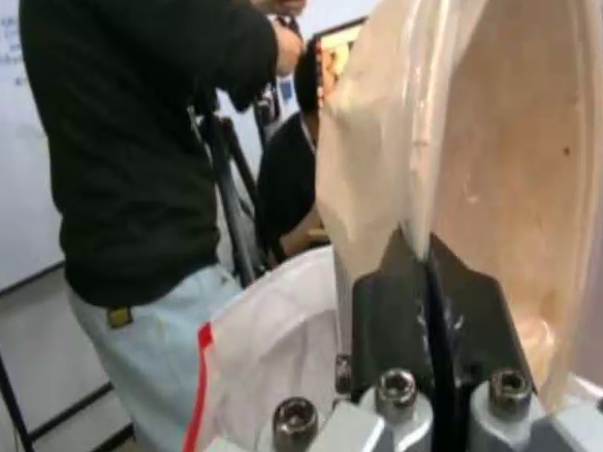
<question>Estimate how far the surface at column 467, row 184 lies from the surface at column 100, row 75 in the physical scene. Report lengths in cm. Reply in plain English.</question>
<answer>The distance of the surface at column 100, row 75 from the surface at column 467, row 184 is about 89.7cm.</answer>
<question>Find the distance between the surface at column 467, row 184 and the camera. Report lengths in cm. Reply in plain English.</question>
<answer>The estimated depth of the surface at column 467, row 184 from the camera is 19.6cm.</answer>
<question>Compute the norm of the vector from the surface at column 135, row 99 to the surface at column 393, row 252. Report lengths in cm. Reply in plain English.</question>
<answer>As the crow flies, the surface at column 135, row 99 to the surface at column 393, row 252 is 93.3cm.</answer>
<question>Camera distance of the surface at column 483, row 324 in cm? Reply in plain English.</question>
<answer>The z-distance from the camera to the surface at column 483, row 324 is 11.0cm.</answer>
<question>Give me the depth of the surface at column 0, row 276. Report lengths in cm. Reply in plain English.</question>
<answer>The surface at column 0, row 276 is at a depth of 226.1cm.</answer>
